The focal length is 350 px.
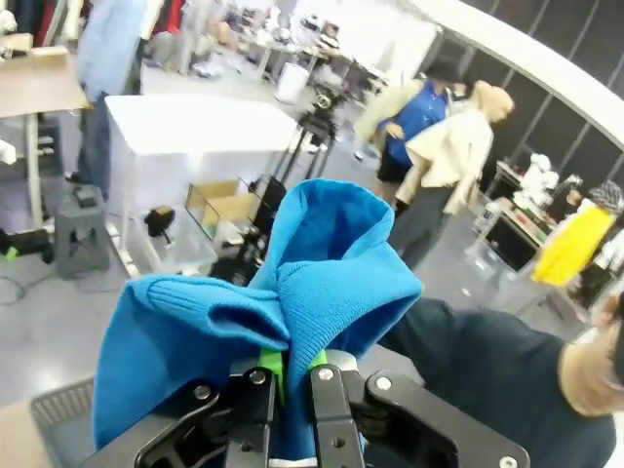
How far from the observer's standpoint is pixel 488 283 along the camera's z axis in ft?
11.741

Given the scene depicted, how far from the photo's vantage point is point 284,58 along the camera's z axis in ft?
18.123

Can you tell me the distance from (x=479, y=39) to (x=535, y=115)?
168.1 centimetres

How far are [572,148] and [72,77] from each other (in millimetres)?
6639

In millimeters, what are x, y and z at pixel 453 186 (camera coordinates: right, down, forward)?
(888, -358, 2086)

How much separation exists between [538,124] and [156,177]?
5.924 metres

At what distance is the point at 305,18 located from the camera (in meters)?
5.511

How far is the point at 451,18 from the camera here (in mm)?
5237

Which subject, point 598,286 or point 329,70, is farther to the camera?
point 329,70

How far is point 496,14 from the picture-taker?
469.5 centimetres

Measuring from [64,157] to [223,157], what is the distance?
1.602 metres

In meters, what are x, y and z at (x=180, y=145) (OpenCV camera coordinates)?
(-0.563, -0.422, 1.416)

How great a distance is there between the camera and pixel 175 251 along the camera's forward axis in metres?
2.164

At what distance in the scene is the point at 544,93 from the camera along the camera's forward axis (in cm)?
477.3

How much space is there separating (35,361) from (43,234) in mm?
824

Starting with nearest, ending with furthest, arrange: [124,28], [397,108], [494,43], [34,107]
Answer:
[34,107] < [124,28] < [397,108] < [494,43]

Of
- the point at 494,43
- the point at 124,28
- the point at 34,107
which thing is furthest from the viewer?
the point at 494,43

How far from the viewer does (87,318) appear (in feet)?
5.069

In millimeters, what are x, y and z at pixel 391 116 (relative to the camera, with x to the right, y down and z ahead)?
(571, -915, 2398)

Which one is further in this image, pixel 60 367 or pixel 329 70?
pixel 329 70

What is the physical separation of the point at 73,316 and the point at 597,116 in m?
6.952

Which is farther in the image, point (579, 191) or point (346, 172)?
point (579, 191)

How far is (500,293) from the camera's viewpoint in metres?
2.575
